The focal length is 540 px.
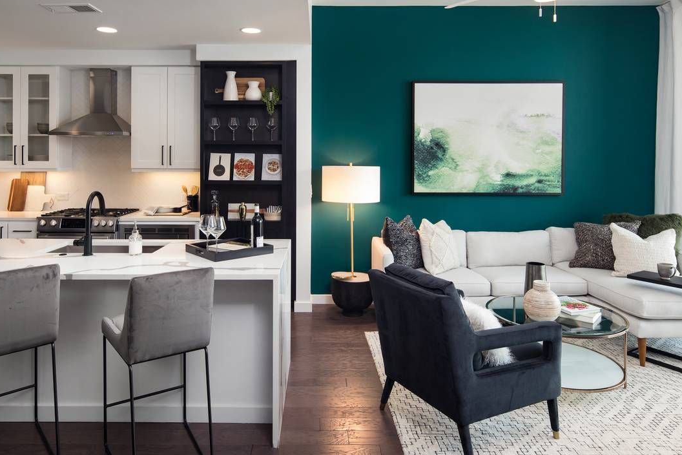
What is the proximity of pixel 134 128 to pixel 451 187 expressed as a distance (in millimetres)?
3157

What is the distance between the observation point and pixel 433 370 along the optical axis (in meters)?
2.60

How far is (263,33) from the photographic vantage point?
4572mm

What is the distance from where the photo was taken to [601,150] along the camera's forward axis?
18.0ft

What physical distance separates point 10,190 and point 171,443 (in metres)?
4.02

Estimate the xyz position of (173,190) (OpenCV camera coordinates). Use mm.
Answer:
(-1758, -385, 5623)

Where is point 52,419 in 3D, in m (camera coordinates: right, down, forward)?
(-1.57, 1.04, 2.96)

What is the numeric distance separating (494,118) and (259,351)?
3525mm

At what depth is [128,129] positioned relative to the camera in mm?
5299

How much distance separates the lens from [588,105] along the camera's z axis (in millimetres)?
5424

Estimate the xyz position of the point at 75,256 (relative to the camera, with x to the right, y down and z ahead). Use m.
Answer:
(-1.48, 0.16, 2.99)

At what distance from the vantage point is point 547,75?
17.6ft

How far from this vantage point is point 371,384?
11.7ft

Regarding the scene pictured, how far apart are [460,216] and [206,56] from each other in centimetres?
289

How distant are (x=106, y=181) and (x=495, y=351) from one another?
14.6ft

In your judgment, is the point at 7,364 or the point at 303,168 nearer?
the point at 7,364

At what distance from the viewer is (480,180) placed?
5401 mm

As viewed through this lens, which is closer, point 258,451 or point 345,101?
point 258,451

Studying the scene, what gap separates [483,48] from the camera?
5.34 metres

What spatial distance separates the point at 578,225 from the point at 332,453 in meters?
3.44

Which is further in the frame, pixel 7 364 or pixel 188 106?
pixel 188 106
